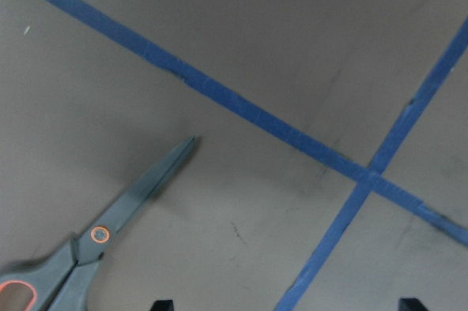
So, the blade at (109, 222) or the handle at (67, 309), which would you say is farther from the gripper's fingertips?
The handle
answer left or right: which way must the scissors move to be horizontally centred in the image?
Right
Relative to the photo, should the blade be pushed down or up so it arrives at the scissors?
Down
